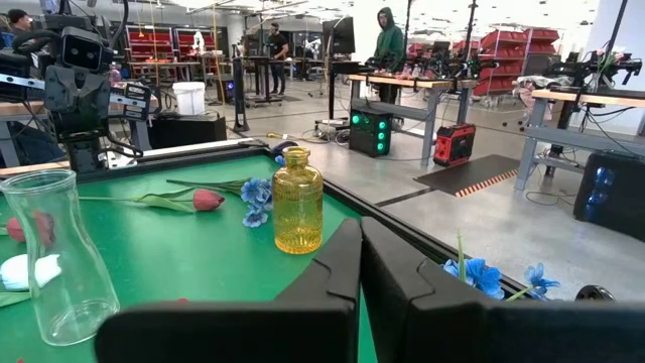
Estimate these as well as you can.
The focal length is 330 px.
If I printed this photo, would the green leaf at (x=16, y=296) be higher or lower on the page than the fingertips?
lower
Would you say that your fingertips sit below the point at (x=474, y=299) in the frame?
no
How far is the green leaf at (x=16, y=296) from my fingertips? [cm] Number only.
39.7
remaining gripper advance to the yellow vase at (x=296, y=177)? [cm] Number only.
27.4
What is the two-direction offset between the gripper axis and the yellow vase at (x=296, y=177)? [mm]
40 left, 81 down
